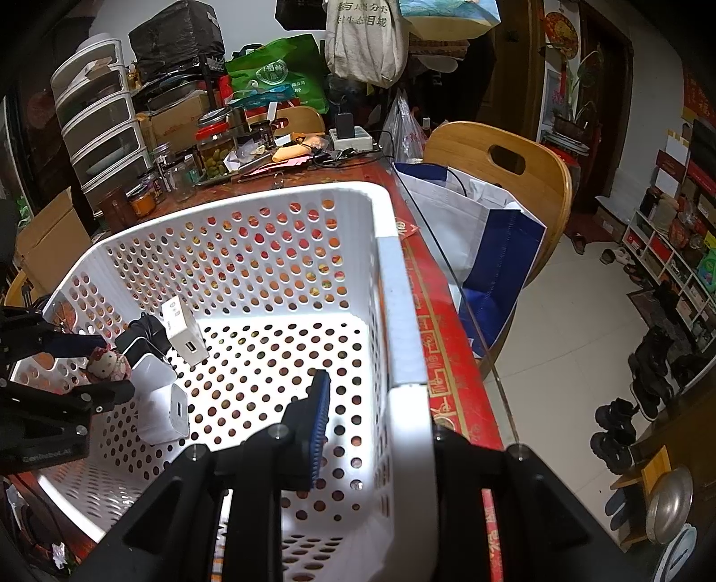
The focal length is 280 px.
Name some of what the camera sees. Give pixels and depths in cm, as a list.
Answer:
- white cube charger (163,413): 16.1 cm
- red patterned table (447,358): 22.3 cm
- wooden chair (505,179): 46.8 cm
- blue-white bag (484,233): 43.0 cm
- power strip (354,142): 58.4 cm

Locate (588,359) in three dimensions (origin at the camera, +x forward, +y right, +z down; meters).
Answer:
(0.981, 1.149, 0.257)

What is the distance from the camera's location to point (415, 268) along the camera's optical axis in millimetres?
302

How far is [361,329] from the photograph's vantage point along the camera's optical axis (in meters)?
0.233

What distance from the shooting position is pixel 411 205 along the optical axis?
15.91 inches

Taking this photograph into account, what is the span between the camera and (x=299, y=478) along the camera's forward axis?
0.225 feet

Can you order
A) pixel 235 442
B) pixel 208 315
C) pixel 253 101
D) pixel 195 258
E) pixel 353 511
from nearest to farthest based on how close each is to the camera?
pixel 353 511
pixel 235 442
pixel 195 258
pixel 208 315
pixel 253 101

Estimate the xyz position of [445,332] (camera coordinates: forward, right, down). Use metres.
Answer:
(0.241, 0.082, 0.023)

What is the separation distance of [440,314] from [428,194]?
29.8cm

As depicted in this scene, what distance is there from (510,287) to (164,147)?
89.8 centimetres

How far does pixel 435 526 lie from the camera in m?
0.049

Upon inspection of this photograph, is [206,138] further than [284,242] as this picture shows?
Yes

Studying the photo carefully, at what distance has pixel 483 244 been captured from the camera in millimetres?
445

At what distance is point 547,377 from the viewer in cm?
96.3

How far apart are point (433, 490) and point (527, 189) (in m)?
0.542

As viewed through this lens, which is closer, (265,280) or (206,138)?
(265,280)

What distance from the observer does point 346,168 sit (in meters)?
0.538

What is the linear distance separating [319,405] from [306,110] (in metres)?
1.103
